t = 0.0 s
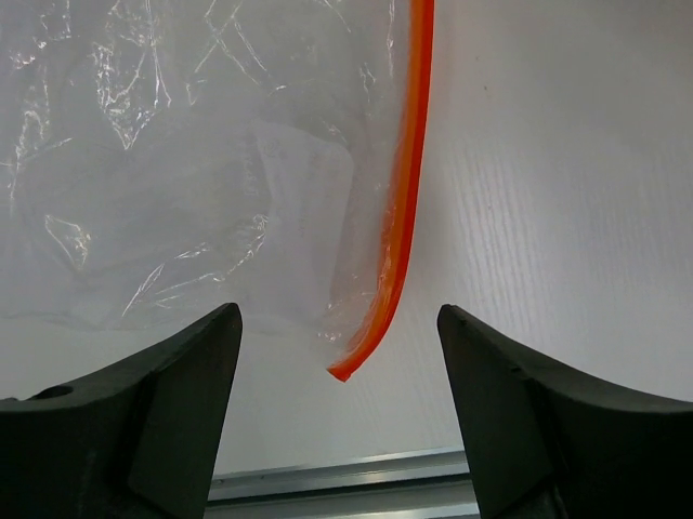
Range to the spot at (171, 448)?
9.1 centimeters

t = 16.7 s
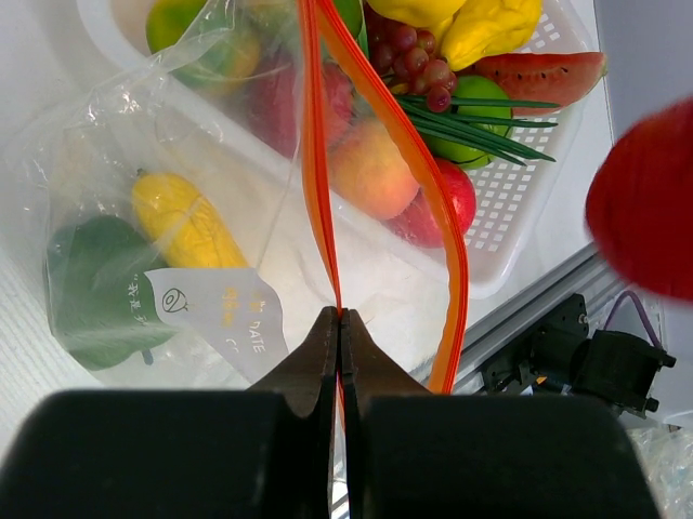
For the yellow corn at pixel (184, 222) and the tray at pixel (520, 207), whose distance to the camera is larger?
The tray

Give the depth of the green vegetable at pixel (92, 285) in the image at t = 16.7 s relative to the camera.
27.6 centimeters

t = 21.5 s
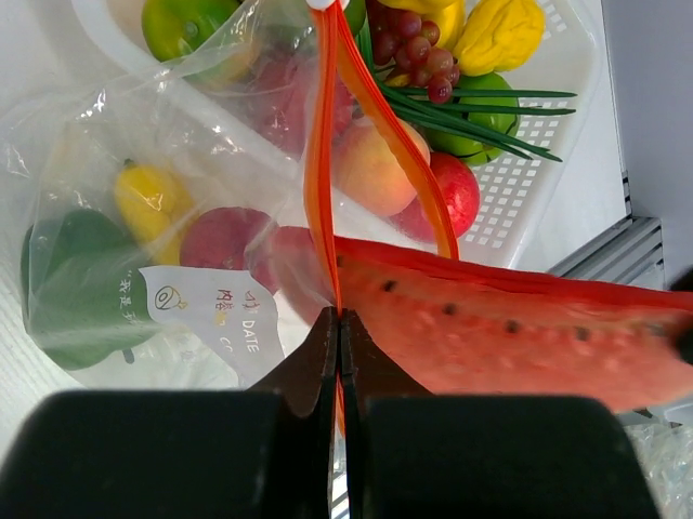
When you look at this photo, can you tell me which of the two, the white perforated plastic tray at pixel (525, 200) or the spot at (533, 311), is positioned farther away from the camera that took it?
The white perforated plastic tray at pixel (525, 200)

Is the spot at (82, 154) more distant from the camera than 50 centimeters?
No

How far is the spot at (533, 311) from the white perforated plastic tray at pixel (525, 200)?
26.6 centimeters

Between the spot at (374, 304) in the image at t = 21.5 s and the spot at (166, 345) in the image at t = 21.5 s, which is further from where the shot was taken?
The spot at (166, 345) in the image at t = 21.5 s

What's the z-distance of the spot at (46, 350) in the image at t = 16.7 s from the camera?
29.3 centimeters

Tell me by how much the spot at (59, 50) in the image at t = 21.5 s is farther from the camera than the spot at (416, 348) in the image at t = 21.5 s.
13.0 centimeters

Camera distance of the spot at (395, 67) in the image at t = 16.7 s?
32.4 centimeters

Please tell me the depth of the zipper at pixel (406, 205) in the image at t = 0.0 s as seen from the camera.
24.7 centimeters

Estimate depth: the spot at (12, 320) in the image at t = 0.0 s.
31.2 centimeters

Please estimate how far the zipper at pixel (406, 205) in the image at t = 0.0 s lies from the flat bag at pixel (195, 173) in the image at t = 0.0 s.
13.4 centimeters

